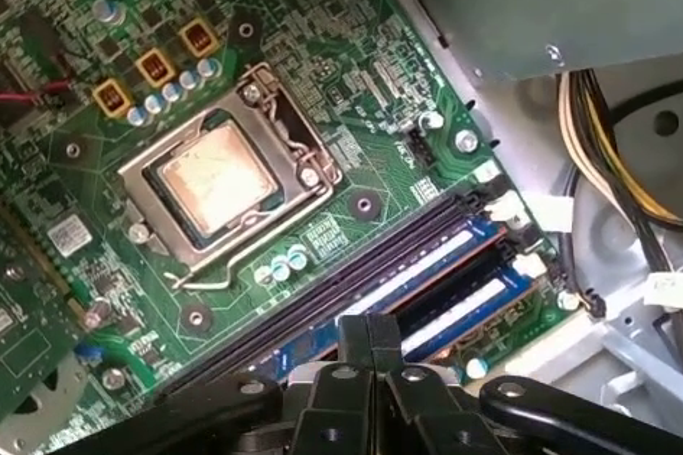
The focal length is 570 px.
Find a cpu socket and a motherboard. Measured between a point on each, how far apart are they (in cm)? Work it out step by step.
Cpu socket: pixel (236, 175), depth ~ 20.0 cm
Motherboard: pixel (173, 142), depth ~ 19.9 cm
Gap across the image ~ 2.5 cm
Depth gap = 20.0 - 19.9 = 0.1 cm
Distance = sqrt(gap across the image**2 + depth gap**2) = sqrt(2.5**2 + 0.1**2) = 2.5 cm
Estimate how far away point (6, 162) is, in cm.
20.2
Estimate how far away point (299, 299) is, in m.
0.20
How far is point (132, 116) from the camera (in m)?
0.19
